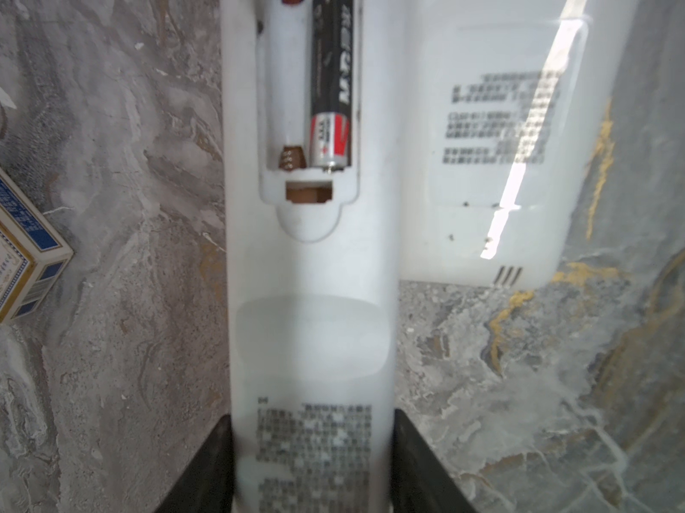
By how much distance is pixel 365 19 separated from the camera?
70mm

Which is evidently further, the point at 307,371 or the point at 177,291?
the point at 177,291

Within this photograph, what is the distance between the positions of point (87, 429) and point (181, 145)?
0.669 feet

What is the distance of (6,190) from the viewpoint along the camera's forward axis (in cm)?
12.3

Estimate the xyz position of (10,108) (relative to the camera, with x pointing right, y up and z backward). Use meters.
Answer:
(-0.154, 0.064, -0.118)

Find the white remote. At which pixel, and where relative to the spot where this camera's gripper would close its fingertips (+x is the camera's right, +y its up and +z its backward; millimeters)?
(311,310), offset (3, 40, 18)

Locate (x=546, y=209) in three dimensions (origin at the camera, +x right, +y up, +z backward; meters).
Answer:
(0.057, 0.012, -0.089)

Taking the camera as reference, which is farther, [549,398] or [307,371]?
[549,398]

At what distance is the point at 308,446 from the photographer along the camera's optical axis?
0.078m

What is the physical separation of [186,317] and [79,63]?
0.366ft

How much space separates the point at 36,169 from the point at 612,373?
262mm

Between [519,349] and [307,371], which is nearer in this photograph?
[307,371]

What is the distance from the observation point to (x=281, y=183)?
0.072m

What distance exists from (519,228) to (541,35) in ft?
0.147

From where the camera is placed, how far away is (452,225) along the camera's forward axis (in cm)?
9.3

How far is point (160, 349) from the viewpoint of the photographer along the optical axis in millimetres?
147

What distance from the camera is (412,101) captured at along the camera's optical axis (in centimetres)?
8.5

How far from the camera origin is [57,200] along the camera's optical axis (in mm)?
129
